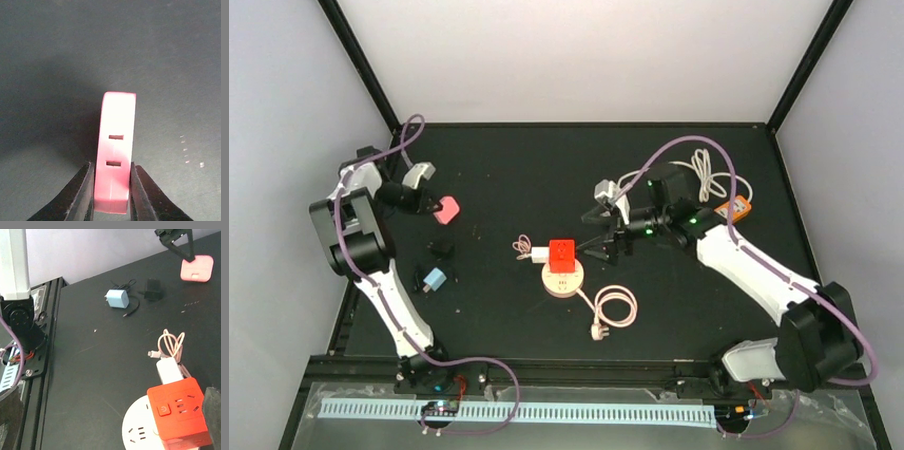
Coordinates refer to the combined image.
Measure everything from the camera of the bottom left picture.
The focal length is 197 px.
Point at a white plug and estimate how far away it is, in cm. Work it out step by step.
Position in the image: (168, 370)
Endpoints: (158, 373), (177, 366)
Apparent span = √((177 − 158)² + (373 − 366)²) = 20 px
Real span ≈ 2.7 cm
Distance from the camera = focal length × real span ÷ apparent span = 197 × 2.7 ÷ 20 = 26.6 cm
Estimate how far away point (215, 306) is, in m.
0.399
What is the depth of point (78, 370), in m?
0.408
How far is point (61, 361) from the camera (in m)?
0.440
